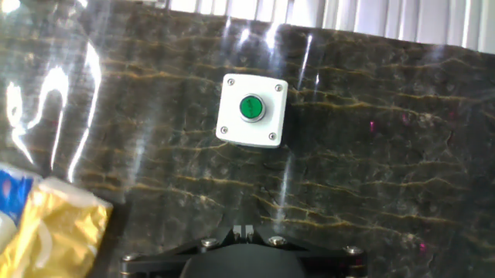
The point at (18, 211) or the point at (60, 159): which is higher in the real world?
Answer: point at (18, 211)
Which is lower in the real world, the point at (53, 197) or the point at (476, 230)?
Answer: point at (476, 230)
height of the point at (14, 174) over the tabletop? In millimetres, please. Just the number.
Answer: 30
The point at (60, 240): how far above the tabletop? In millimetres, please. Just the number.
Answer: 38
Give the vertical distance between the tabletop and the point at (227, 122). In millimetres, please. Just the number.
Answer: 72
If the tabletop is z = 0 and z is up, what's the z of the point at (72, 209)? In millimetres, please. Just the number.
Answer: 37
